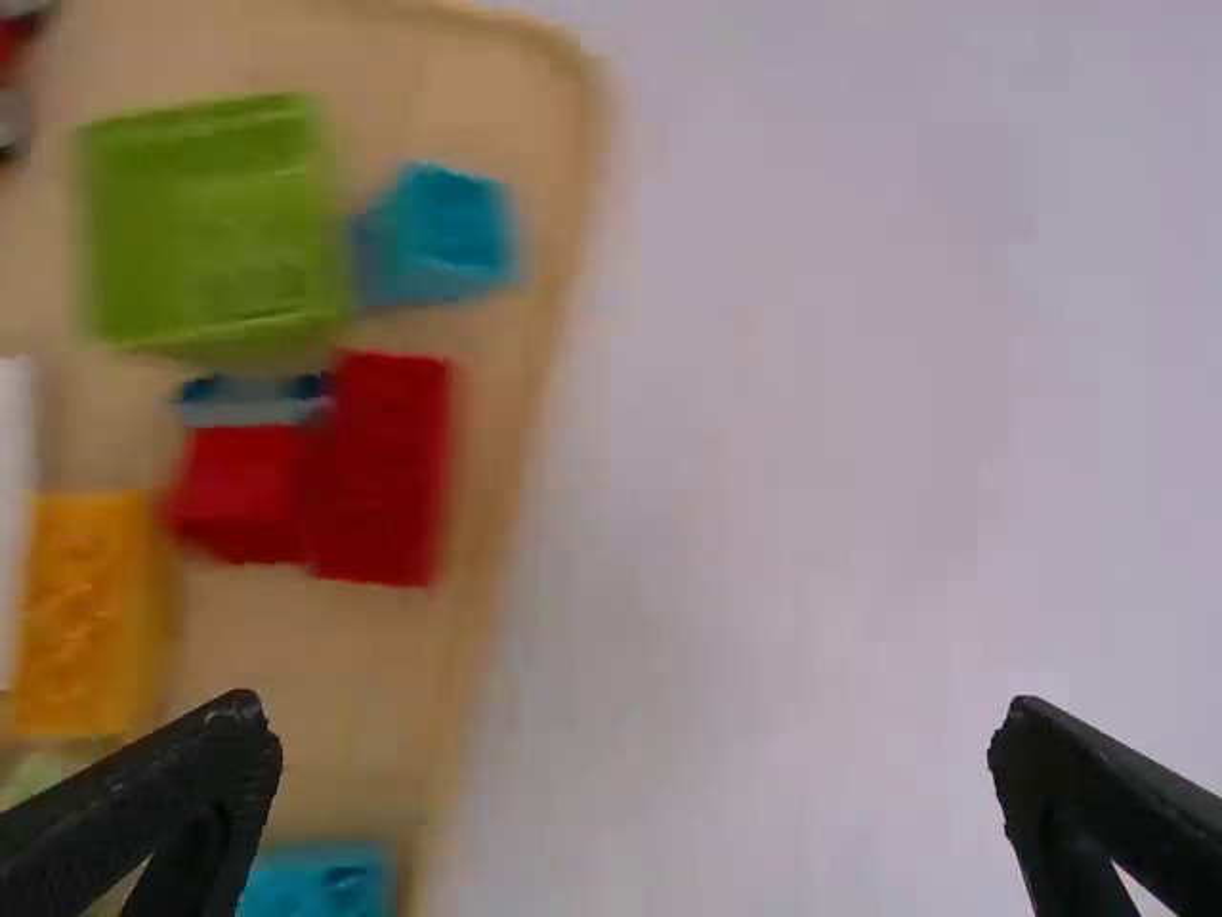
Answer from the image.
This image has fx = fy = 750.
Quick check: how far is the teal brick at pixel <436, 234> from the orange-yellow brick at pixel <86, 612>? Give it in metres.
0.143
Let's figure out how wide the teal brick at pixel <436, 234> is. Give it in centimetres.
5.0
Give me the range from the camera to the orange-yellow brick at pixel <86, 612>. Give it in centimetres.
20.4
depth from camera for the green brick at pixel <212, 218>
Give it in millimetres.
217
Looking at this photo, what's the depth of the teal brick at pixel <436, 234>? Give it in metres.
0.214
